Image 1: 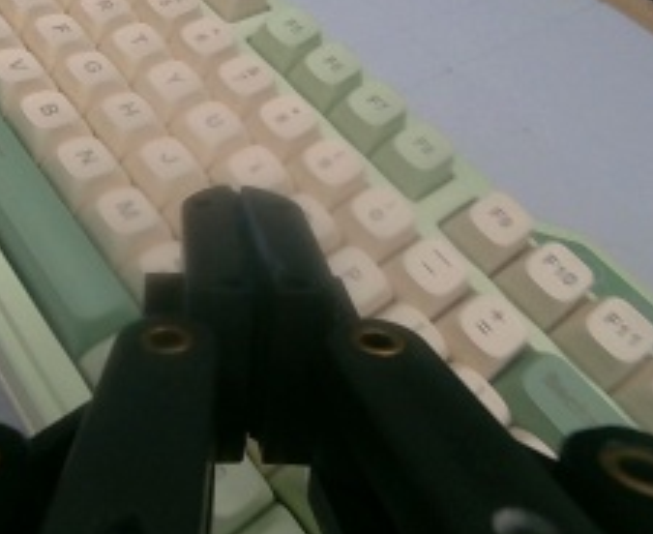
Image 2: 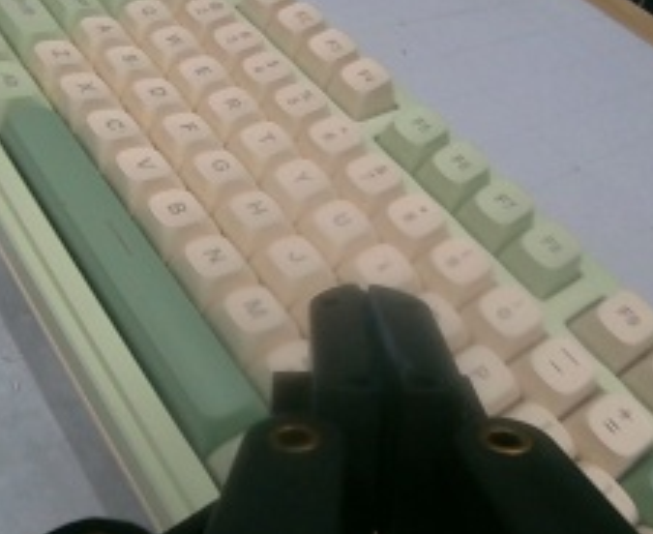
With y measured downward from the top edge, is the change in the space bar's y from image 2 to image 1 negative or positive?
negative

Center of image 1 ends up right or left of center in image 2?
right

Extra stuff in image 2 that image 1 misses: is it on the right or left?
left

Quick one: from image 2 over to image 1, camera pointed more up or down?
down

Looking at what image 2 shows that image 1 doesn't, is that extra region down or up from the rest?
up

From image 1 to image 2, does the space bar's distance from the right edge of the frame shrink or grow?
shrink

